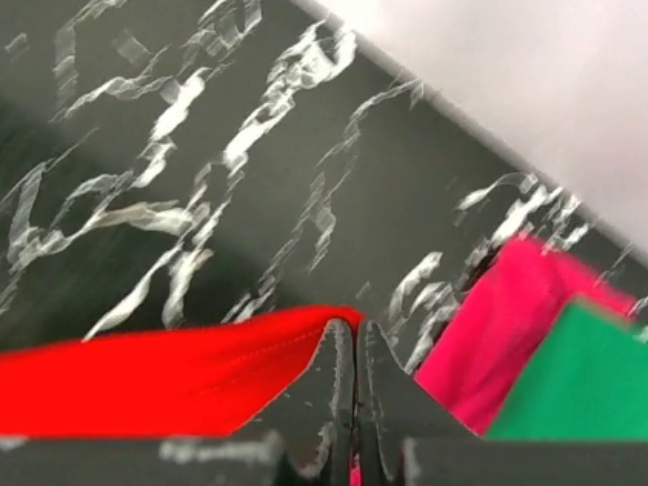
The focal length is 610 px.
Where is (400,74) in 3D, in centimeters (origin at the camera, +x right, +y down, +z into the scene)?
(4.0, -8.6, 30.7)

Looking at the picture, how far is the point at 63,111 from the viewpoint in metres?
0.273

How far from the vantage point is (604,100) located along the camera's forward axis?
24.1 centimetres

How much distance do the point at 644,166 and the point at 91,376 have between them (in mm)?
258

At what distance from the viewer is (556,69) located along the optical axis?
243mm

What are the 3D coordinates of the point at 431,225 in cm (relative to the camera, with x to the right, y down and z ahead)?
(5.4, -0.9, 29.7)

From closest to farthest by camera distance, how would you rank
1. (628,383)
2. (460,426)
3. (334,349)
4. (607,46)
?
(460,426)
(334,349)
(607,46)
(628,383)

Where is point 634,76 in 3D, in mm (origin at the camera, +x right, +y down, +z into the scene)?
(117, -63, 221)

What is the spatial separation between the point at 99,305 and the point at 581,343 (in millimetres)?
205

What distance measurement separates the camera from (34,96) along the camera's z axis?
0.272m

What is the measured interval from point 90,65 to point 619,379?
270mm

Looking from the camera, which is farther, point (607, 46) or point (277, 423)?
point (607, 46)

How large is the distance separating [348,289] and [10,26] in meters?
0.191

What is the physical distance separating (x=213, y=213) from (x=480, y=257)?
0.434 feet

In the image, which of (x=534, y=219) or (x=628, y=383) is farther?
(x=534, y=219)

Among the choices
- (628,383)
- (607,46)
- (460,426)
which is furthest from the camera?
(628,383)

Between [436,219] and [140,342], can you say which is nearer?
[140,342]

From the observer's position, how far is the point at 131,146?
276 millimetres

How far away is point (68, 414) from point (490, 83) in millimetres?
237

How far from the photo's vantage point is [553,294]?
0.277m

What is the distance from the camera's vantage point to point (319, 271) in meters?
0.283

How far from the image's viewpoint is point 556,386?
0.810ft

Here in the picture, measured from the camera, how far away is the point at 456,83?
292 millimetres
